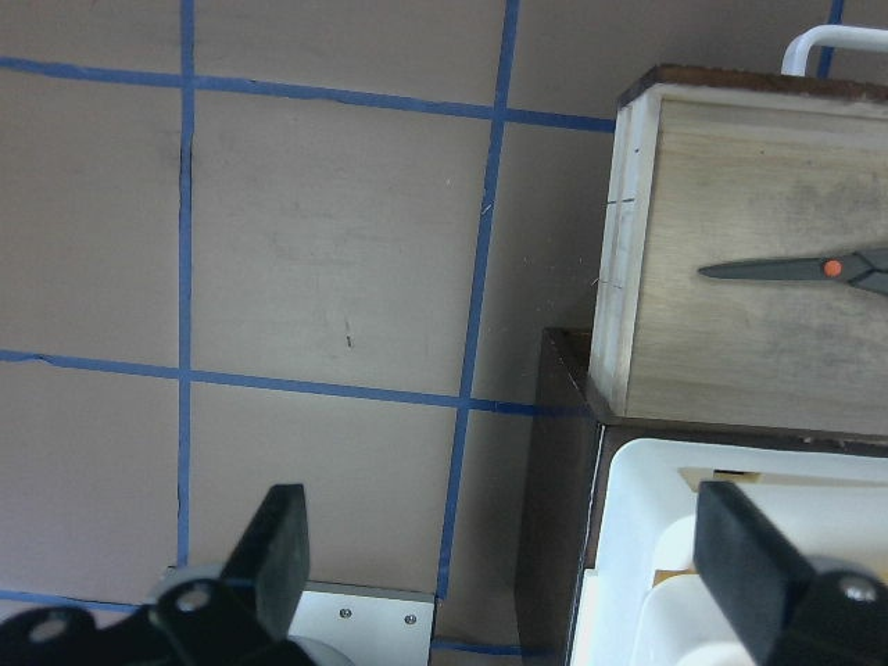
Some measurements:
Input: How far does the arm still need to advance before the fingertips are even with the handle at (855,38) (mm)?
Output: The handle at (855,38) is 231mm ahead.
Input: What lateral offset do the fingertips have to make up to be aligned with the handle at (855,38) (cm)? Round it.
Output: About 20cm to the right, I think.
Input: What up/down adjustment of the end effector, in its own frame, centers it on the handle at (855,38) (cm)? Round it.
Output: Shift 15cm up.
